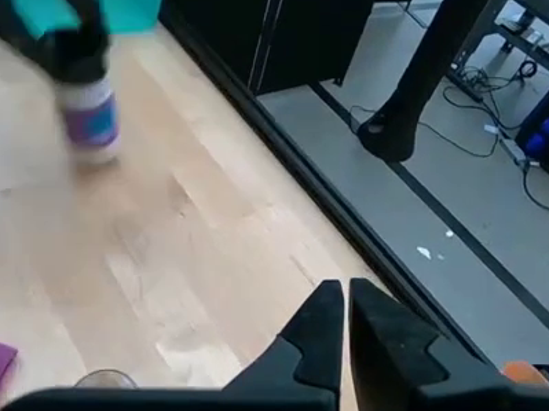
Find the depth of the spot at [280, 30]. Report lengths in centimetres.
approx. 171.6 centimetres
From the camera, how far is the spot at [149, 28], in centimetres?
approx. 57.9 centimetres
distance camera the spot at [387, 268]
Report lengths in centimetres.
approx. 41.4 centimetres
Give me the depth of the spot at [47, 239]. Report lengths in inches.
approx. 14.6 inches
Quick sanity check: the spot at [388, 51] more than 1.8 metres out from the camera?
yep
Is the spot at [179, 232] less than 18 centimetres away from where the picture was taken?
nope
